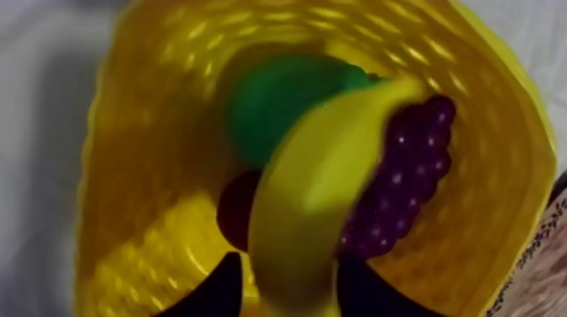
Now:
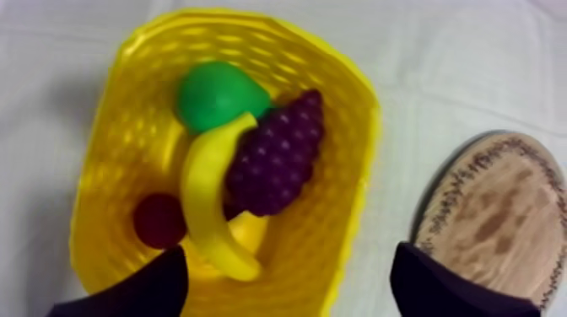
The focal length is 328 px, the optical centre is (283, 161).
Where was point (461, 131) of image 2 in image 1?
out of view
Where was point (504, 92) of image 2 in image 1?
out of view
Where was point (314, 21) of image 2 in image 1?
out of view
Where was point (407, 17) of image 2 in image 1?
out of view
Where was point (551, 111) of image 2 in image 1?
out of view
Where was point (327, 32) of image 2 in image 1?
out of view
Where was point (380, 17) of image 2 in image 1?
out of view
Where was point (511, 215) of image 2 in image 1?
out of view
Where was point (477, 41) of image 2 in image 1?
out of view
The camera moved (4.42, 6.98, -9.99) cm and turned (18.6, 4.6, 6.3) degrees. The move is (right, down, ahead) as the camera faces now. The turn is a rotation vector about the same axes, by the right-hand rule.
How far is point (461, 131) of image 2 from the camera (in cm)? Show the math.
In image 1: out of view, so can't triangulate
Depth by eye: about 33.4 cm
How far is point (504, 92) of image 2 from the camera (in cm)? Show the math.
In image 1: out of view, so can't triangulate
Depth by eye: about 34.1 cm
